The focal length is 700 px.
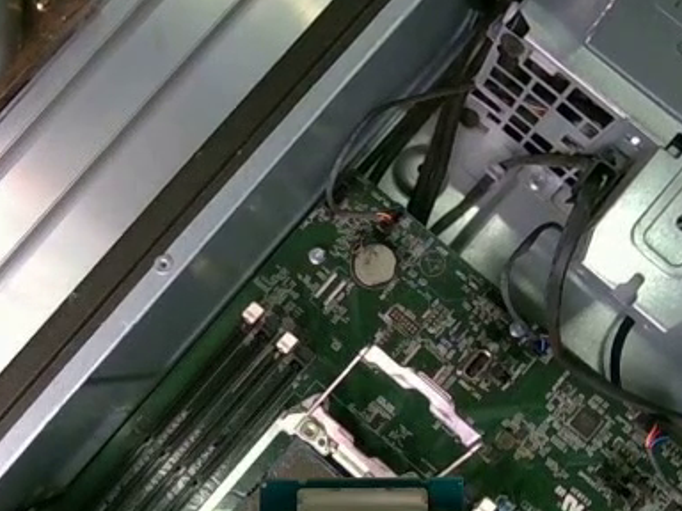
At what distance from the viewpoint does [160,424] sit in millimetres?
323

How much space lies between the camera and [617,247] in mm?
256

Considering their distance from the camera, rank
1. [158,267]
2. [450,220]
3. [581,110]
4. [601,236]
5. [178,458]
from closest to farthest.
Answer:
[158,267], [601,236], [581,110], [178,458], [450,220]

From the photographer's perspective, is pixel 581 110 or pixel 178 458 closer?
pixel 581 110

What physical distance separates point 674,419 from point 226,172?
0.786 ft

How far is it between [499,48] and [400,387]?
0.509 ft

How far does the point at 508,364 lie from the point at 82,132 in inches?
9.72

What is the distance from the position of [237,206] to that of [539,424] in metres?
0.205

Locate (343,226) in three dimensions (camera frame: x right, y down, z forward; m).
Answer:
(0.001, -0.014, 0.338)

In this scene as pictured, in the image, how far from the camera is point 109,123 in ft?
1.208

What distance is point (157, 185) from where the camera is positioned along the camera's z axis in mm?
364

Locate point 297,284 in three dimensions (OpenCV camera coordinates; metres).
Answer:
(-0.021, 0.014, 0.335)

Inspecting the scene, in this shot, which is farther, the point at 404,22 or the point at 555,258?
the point at 555,258

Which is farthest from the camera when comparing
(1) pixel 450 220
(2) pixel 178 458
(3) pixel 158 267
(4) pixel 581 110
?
(1) pixel 450 220

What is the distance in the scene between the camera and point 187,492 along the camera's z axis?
32.1 centimetres

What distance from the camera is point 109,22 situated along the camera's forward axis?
0.374 m

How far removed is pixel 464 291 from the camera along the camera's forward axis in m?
0.335

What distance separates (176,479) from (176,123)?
180 millimetres

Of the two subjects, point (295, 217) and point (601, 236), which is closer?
point (601, 236)

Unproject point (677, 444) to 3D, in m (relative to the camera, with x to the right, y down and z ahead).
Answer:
(0.157, 0.088, 0.325)

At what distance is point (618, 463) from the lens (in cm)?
32.5

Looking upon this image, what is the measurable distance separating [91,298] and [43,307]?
19.4 centimetres

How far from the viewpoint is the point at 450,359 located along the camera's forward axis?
0.331m
